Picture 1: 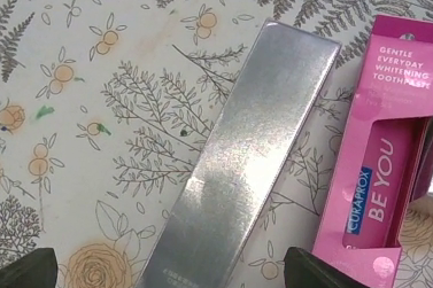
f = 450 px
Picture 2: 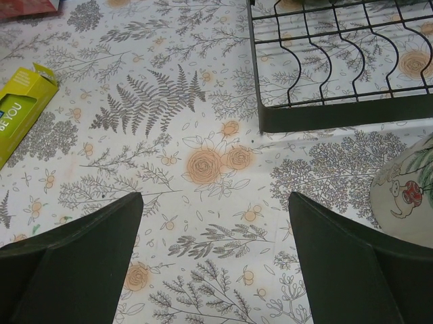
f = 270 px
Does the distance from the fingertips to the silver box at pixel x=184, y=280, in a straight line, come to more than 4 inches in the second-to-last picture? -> no
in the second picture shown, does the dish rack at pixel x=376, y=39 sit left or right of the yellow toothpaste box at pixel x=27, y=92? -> right
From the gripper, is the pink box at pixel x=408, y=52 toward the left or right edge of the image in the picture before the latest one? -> right
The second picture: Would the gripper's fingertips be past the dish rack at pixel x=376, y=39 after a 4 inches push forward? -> no
